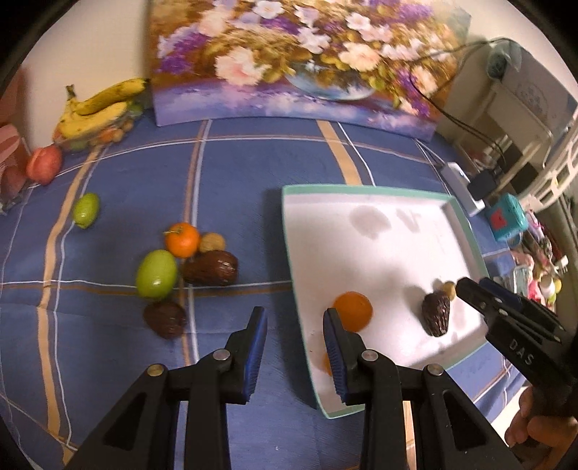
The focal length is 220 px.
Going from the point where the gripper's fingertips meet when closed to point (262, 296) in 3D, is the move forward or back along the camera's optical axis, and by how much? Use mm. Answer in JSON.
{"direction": "forward", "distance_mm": 77}

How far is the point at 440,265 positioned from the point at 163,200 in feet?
1.224

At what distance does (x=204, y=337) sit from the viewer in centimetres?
18.2

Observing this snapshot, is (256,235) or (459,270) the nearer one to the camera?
(256,235)

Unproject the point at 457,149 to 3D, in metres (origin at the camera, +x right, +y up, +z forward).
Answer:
(0.500, 0.316, 0.472)

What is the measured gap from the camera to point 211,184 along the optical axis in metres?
0.250

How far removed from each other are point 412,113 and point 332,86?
0.192 m

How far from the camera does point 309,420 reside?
0.163 meters

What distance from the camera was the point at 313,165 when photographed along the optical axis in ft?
0.946

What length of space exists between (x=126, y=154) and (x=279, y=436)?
0.425 metres

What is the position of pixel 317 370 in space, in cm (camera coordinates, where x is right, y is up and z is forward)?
(2.4, -10.7, 18.4)

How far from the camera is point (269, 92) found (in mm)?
298

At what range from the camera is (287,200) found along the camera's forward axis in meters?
0.244

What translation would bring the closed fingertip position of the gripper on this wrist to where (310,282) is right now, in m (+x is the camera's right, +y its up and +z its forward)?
(0.019, 0.006, 0.089)

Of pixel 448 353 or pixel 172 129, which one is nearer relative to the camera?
pixel 448 353

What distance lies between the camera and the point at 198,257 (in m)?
0.195

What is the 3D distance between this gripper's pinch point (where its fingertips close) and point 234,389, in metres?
0.070

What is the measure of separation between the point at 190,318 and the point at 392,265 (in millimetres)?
227

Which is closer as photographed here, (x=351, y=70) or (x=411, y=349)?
(x=411, y=349)

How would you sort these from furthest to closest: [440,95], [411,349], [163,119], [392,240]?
[440,95] > [163,119] > [392,240] > [411,349]

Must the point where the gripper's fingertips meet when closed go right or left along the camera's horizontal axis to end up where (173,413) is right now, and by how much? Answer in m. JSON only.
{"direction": "left", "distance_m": 0.042}

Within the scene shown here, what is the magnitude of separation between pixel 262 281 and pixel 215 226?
8.0 centimetres

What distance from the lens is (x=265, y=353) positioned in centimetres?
18.6

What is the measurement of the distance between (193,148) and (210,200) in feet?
0.360

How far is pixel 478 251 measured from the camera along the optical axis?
0.252m

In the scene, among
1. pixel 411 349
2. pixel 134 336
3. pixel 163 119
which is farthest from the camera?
pixel 163 119

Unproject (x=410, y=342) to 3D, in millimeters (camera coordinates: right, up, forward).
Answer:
(132, -98, 207)
